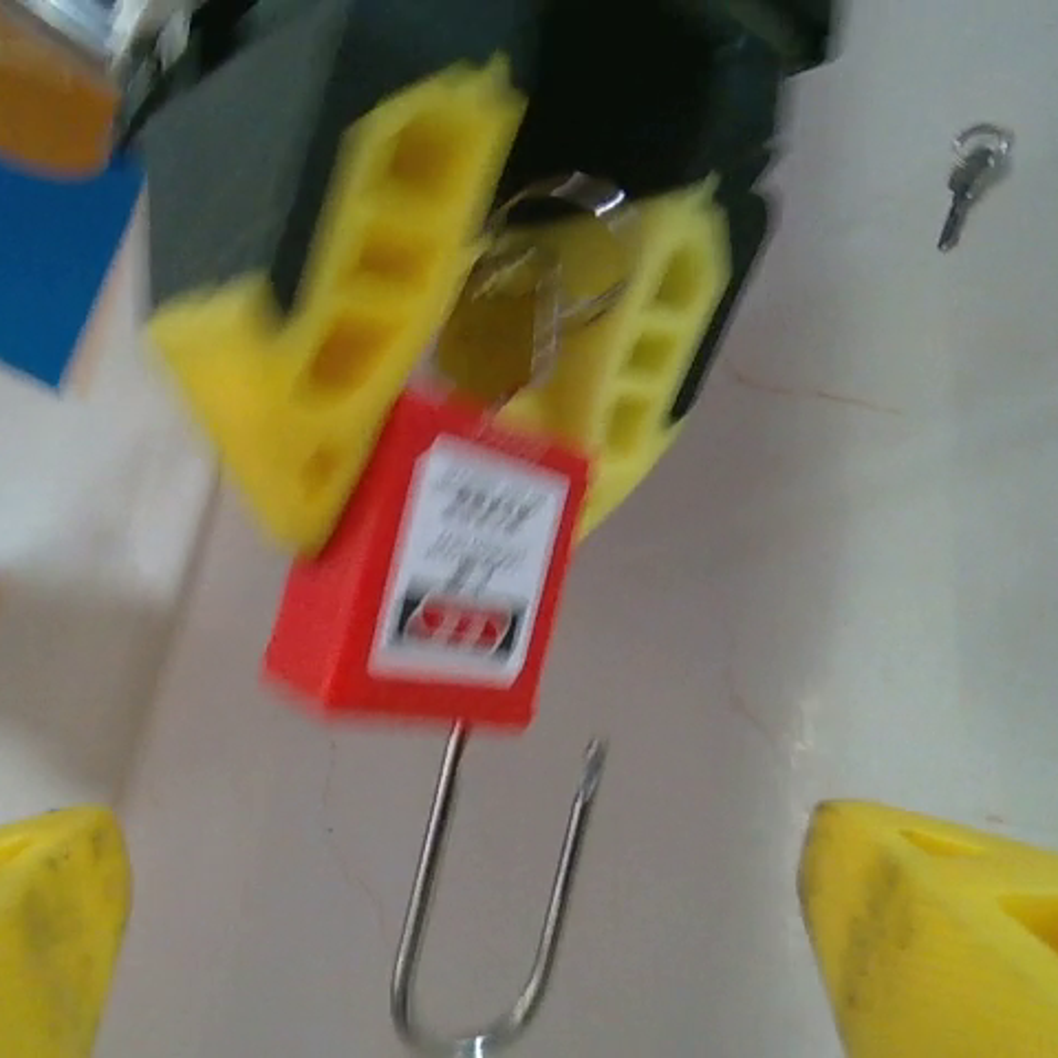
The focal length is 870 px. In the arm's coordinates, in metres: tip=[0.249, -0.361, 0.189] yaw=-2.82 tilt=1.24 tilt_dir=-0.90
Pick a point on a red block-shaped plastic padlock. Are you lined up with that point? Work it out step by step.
Red block-shaped plastic padlock: pixel (419, 618)
Spot straight below the gripper: (1021, 1012)
Offset right in the picture: about -0.006 m
Offset up in the picture: about 0.032 m
Picture right, in the arm's axes = (cos(yaw), sin(yaw)) = (cos(-2.82), sin(-2.82)) = (-0.949, -0.316)
Picture up, in the arm's axes = (-sin(yaw), cos(yaw)) = (0.316, -0.949)
Move = offset right * picture right + offset up * picture up = -0.006 * (-0.949, -0.316) + 0.032 * (0.316, -0.949) = (0.016, -0.028) m
Target = tip + move = (0.249, -0.361) + (0.016, -0.028) = (0.265, -0.389) m
Length of the move = sqrt(0.016^2 + (-0.028)^2) = 0.032 m
Lined up (within 0.02 m)? 0.032 >= 0.02, so no
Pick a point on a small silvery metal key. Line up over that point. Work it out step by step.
Small silvery metal key: pixel (984, 148)
Spot straight below the gripper: (1021, 1012)
Offset right in the picture: about 0.082 m (as if seen from straight overhead; perspective puts the point's pixel left of the landing spot)
Offset up in the picture: about 0.238 m
Picture right, in the arm's axes = (cos(yaw), sin(yaw)) = (cos(-2.82), sin(-2.82)) = (-0.949, -0.316)
Picture up, in the arm's axes = (-sin(yaw), cos(yaw)) = (0.316, -0.949)
Move = offset right * picture right + offset up * picture up = 0.082 * (-0.949, -0.316) + 0.238 * (0.316, -0.949) = (-0.003, -0.252) m
Target = tip + move = (0.249, -0.361) + (-0.003, -0.252) = (0.246, -0.613) m
Length of the move = sqrt((-0.003)^2 + (-0.252)^2) = 0.252 m
Lined up before the move (within 0.02 m)? 0.252 >= 0.02, so no
